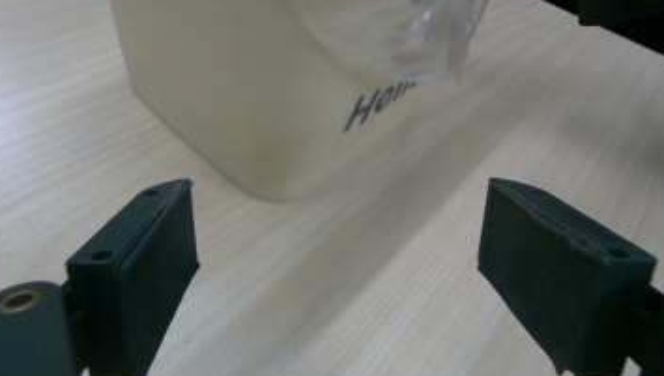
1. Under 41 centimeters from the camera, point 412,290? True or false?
True.
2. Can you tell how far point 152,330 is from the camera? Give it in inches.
Approximately 2.9 inches.
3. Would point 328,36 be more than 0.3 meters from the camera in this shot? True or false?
False.
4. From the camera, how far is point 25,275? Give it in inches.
Approximately 6.1 inches.
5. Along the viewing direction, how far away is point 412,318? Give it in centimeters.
Approximately 18.1 centimeters.
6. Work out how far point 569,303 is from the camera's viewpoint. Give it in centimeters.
Approximately 7.2 centimeters.
